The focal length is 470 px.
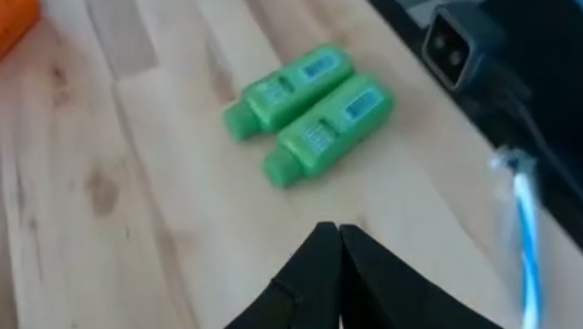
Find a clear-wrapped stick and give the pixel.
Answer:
(525, 241)

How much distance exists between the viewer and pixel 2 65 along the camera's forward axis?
16.07 inches

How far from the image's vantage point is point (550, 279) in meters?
0.265

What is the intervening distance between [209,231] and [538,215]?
20.5cm

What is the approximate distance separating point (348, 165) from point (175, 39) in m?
0.197

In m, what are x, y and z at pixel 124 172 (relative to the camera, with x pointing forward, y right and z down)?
(0.333, -0.119, 0.006)

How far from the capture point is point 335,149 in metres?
0.307

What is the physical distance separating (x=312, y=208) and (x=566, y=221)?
156 mm

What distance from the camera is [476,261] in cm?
27.5

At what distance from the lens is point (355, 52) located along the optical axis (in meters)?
0.381

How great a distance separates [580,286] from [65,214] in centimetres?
32.5

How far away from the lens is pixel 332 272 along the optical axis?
7.9 centimetres

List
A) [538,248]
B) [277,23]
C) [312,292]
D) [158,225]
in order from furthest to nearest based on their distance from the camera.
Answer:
[277,23] > [158,225] > [538,248] > [312,292]

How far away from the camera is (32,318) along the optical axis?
27.9 centimetres

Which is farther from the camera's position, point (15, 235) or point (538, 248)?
point (15, 235)

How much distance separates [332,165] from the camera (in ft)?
1.055

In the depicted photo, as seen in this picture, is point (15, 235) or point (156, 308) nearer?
point (156, 308)

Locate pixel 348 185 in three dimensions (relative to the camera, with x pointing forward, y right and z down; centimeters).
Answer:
(31.2, 3.8, 1.4)
